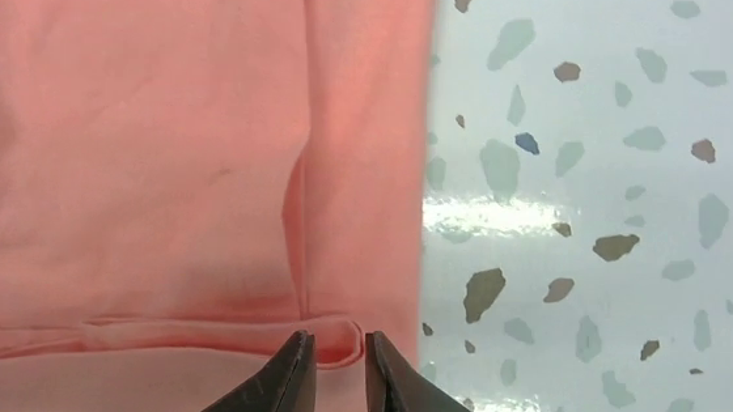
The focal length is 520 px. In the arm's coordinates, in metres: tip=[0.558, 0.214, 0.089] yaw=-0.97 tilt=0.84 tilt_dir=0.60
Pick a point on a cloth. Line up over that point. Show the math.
Cloth: pixel (170, 149)
Going straight down, the gripper lands at: (338, 323)
Gap right in the picture ≈ -0.063 m
Gap up in the picture ≈ 0.065 m
Picture right, in the arm's axes = (cos(yaw), sin(yaw)) = (cos(-0.97), sin(-0.97)) = (0.565, -0.825)
Picture up, in the arm's axes = (-sin(yaw), cos(yaw)) = (0.825, 0.565)
Move = gap right × picture right + gap up × picture up = -0.063 × (0.565, -0.825) + 0.065 × (0.825, 0.565) = (0.018, 0.089) m
Goal = tip + move = (0.558, 0.214) + (0.018, 0.089) = (0.576, 0.303) m
Distance to move = √(0.018² + 0.089²) = 0.091 m
Lined up before moving (within 0.02 m)? 0.091 ≥ 0.02, so no
